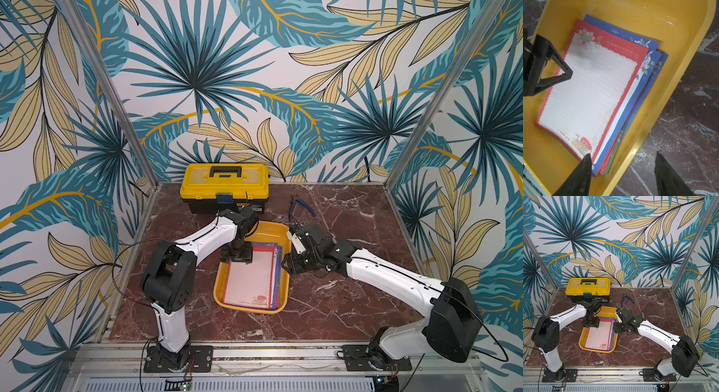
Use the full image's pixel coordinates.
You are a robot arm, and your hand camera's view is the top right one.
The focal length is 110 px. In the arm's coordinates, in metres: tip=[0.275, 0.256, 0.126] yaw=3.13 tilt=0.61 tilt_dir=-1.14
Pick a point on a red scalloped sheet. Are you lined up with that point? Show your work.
Red scalloped sheet: at (590, 91)
Going straight down, the gripper lands at: (633, 143)
Offset right in the image ≈ -0.102 m
Offset up in the image ≈ 0.071 m
Image right, in the arm's axes = (cos(yaw), sin(yaw)) = (cos(3.13), sin(3.13)) = (-1.000, 0.012)
Image up, in the arm's axes = (-sin(yaw), cos(yaw)) = (-0.012, -1.000)
Move = offset right × image right + offset up × image up = -0.102 × (-1.000, 0.012) + 0.071 × (-0.012, -1.000) = (0.101, -0.072) m
New position = tip + move = (0.275, 0.256) + (0.101, -0.072) = (0.376, 0.184) m
Length of the move = √(0.101² + (-0.072)²) = 0.124 m
Lined up (within 0.02 m)? 0.124 ≥ 0.02, so no
